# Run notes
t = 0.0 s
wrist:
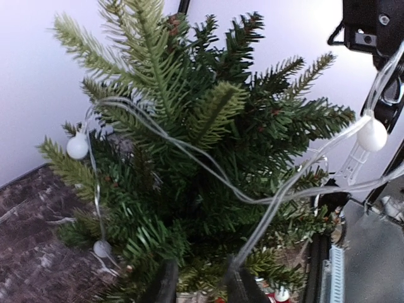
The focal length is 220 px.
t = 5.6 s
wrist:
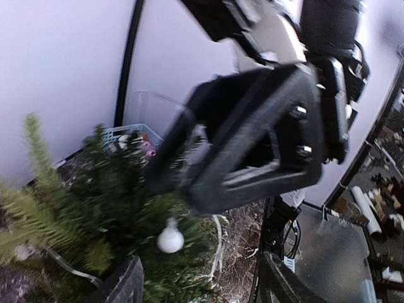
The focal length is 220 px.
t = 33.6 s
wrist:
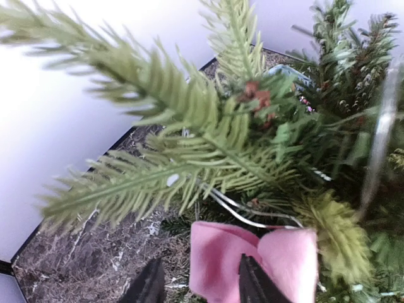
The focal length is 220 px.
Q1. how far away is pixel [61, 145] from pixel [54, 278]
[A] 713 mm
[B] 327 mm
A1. [B]

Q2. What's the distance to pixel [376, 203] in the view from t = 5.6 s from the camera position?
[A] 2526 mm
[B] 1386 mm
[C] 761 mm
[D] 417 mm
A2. [A]

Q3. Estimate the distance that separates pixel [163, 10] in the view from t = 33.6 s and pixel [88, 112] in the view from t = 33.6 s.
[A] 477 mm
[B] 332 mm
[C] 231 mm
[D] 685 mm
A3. [B]

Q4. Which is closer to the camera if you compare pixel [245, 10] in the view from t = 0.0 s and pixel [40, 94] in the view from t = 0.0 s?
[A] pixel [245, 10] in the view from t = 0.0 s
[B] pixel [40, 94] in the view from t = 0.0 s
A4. [B]

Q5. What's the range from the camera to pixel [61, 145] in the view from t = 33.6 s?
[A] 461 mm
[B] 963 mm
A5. [A]

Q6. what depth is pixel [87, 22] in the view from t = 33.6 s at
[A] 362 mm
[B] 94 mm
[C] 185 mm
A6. [A]

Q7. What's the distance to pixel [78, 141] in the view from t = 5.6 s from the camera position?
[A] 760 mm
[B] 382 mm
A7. [A]

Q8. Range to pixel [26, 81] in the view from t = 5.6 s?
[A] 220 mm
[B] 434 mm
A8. [B]

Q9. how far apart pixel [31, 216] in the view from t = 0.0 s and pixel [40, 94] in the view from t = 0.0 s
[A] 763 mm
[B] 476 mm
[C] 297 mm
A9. [C]

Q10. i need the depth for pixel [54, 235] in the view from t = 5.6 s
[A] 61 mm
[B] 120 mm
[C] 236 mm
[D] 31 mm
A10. [B]

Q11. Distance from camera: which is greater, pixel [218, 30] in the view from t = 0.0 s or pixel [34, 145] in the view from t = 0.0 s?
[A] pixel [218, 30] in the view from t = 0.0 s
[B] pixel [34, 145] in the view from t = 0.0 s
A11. [A]

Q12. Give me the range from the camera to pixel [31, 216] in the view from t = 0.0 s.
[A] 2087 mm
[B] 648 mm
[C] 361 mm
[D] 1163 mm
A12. [C]

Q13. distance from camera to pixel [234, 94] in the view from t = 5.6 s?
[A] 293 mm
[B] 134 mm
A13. [B]

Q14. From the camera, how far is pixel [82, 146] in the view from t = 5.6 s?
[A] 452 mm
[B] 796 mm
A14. [B]

